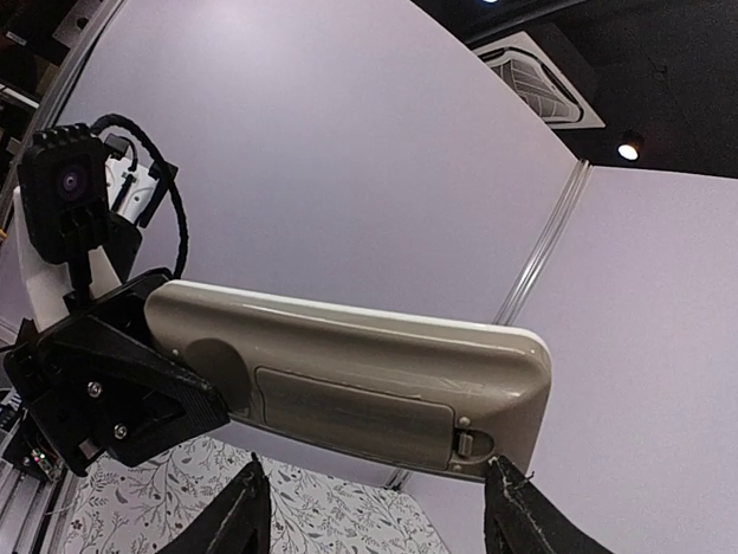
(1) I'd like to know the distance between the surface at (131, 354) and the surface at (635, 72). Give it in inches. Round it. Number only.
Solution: 110
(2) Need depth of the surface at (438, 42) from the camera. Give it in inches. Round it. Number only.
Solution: 28
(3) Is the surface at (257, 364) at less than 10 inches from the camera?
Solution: yes
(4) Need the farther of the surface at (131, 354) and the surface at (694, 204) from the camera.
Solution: surface at (694, 204)
